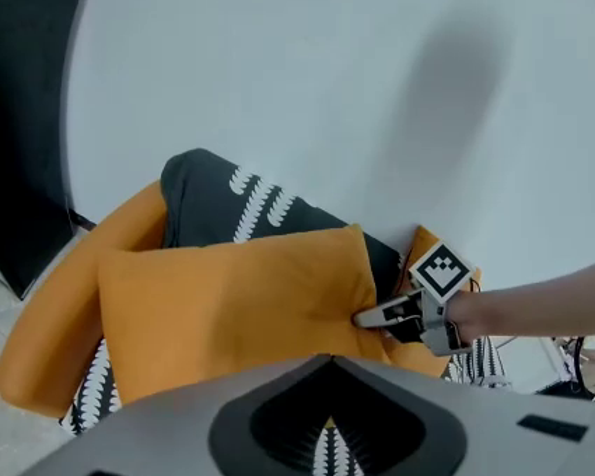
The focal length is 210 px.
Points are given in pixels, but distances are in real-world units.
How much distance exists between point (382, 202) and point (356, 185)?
0.10 meters

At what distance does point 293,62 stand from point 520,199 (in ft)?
2.73

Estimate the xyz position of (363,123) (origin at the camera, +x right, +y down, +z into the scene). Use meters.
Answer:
(0.157, -0.290, 0.484)

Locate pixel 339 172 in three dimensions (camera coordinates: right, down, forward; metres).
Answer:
(0.112, -0.181, 0.565)

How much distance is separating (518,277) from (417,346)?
0.73 m

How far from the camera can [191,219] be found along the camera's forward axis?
0.57m

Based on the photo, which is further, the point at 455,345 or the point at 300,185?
the point at 300,185

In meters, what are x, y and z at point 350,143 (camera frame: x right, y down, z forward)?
(0.132, -0.248, 0.517)

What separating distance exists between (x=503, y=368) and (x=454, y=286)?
3.544ft

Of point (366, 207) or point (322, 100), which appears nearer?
point (322, 100)

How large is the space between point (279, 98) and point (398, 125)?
0.30 metres

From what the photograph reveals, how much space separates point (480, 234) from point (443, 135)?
1.357 ft

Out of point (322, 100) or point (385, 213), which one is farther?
point (385, 213)

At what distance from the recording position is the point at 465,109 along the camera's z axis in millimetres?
408

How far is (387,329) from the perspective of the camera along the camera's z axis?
0.31m

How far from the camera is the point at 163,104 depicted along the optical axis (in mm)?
494

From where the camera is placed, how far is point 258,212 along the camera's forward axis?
582 millimetres

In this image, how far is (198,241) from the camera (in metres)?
0.60

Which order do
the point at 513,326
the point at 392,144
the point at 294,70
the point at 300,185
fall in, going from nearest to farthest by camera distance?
the point at 513,326 → the point at 294,70 → the point at 392,144 → the point at 300,185

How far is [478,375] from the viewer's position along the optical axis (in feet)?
2.25

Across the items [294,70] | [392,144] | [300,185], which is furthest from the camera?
[300,185]

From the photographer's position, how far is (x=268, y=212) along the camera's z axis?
58.4cm

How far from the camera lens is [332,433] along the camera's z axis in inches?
15.53
